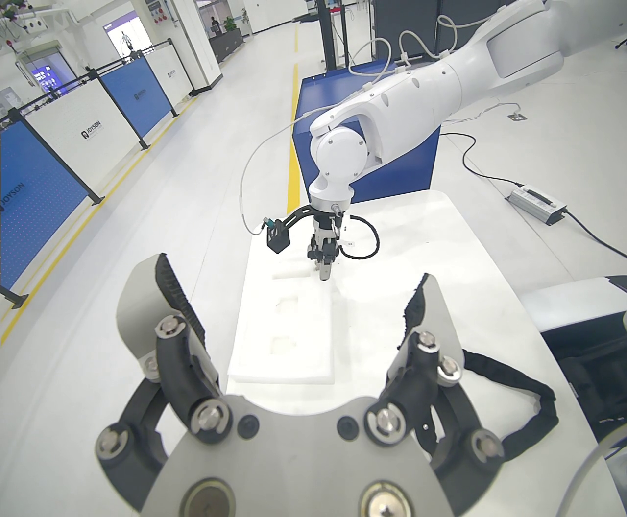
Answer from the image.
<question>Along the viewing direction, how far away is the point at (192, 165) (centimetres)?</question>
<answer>276.3</answer>
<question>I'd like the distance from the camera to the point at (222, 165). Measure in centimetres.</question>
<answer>254.1</answer>
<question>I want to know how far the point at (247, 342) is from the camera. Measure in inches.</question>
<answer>19.1</answer>
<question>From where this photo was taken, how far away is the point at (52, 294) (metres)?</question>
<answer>1.850</answer>
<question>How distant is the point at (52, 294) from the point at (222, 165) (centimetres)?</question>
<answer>196.1</answer>
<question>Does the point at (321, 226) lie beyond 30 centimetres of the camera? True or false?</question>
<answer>true</answer>
